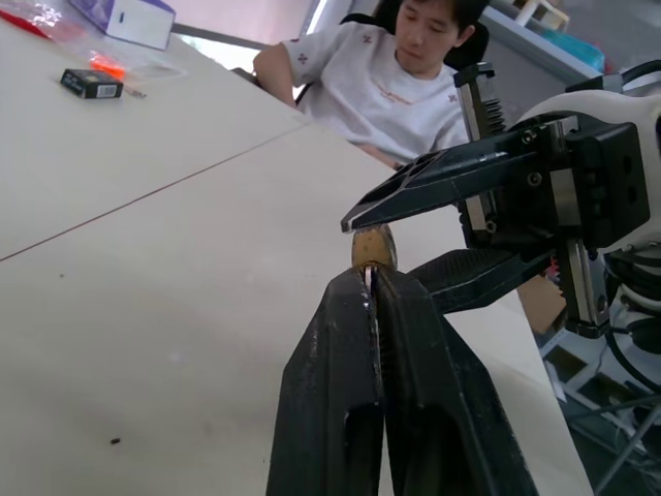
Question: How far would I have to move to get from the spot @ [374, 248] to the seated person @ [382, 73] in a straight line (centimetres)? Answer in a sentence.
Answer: The spot @ [374, 248] and the seated person @ [382, 73] sit about 94.5 centimeters from each other.

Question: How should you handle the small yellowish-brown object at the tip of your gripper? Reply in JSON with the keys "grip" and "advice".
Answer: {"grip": "gentle but firm", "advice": "Keep hold of it until the other gripper has a secure grasp, then release slowly."}

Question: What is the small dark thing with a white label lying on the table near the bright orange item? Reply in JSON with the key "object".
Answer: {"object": "small black box"}

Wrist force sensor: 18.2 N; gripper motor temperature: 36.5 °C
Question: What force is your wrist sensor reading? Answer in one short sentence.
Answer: My wrist force sensor reads 18.2 N.

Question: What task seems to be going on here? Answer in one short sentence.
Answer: A small object seems to be being passed between two grippers above a table.

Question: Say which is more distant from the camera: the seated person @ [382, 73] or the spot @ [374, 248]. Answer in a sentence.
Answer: Looking at the seated person @ [382, 73] and the spot @ [374, 248], the one further back is the seated person.

